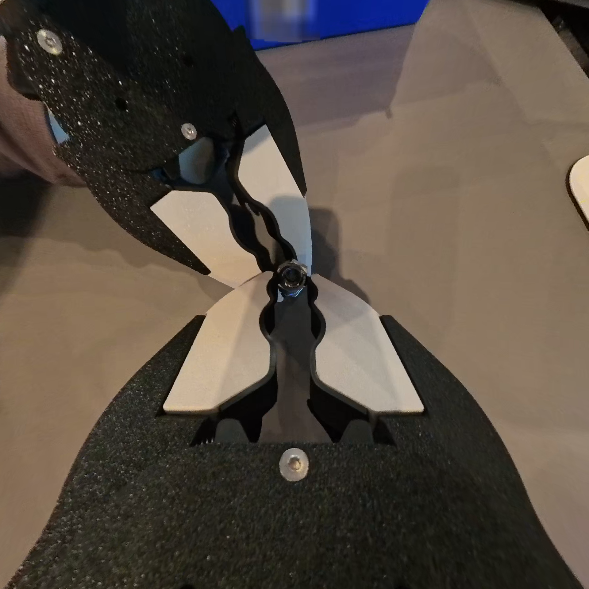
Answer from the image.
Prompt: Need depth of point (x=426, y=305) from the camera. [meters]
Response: Point (x=426, y=305) sits about 0.183 m away.

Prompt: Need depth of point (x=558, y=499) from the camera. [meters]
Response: Point (x=558, y=499) sits about 0.162 m away.

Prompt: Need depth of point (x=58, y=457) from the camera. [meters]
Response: Point (x=58, y=457) sits about 0.154 m away.

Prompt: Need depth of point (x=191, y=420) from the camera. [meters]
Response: Point (x=191, y=420) sits about 0.060 m away.

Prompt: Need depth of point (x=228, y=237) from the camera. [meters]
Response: Point (x=228, y=237) sits about 0.129 m away.

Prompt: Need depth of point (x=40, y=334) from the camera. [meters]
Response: Point (x=40, y=334) sits about 0.167 m away.

